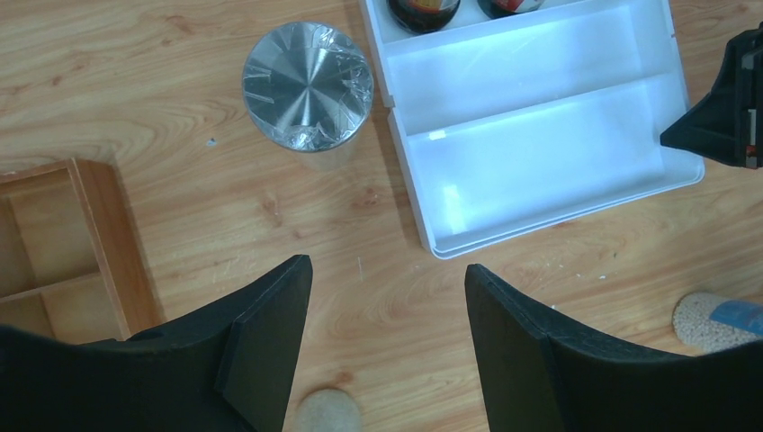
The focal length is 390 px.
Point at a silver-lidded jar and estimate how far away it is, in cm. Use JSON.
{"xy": [309, 78], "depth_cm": 20.4}
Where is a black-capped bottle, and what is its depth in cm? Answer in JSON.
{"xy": [419, 22], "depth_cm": 32.3}
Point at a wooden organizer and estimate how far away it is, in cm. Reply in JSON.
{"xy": [62, 256], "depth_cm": 33.1}
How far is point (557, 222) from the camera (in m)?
0.373
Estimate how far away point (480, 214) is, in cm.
37.3
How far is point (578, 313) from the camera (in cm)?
39.1
